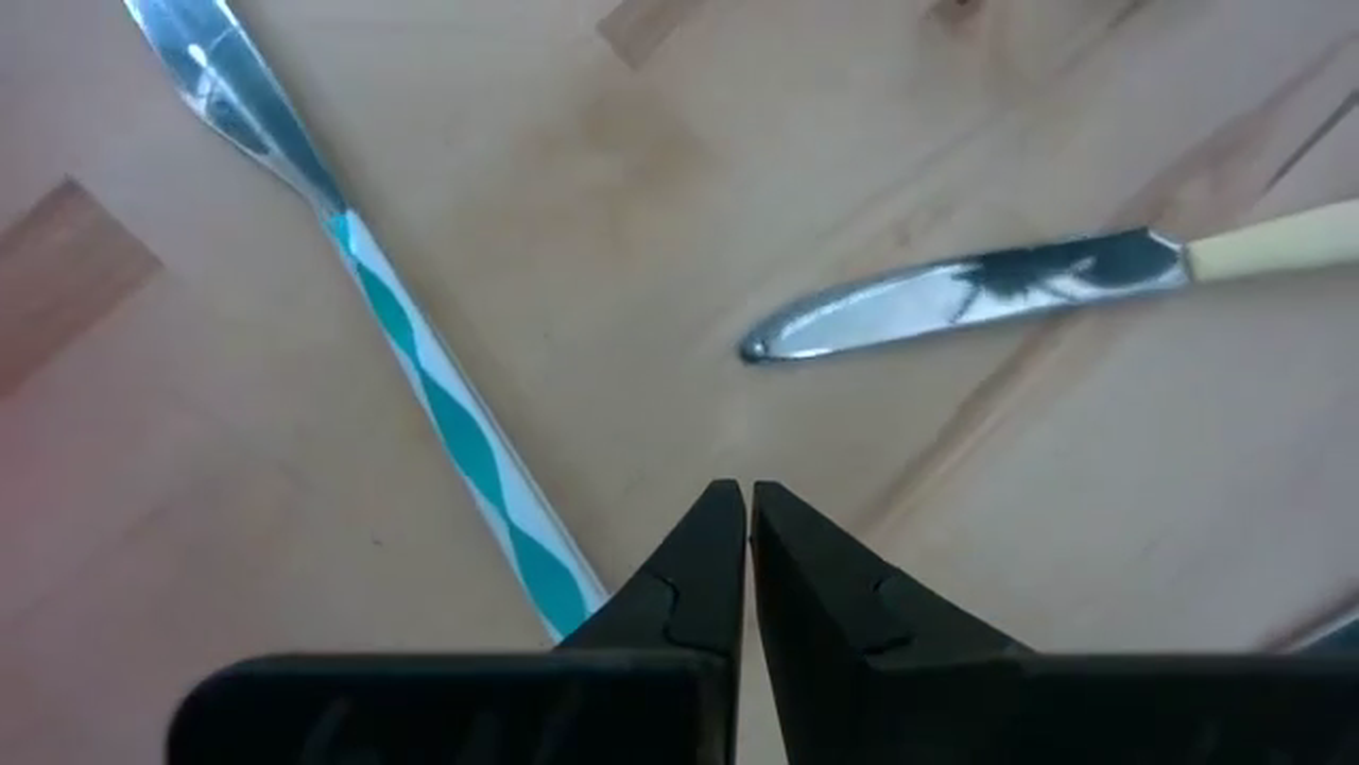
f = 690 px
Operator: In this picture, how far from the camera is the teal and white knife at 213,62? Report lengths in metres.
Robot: 0.132 m.
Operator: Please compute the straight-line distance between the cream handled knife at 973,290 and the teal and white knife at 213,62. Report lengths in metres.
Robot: 0.164 m.
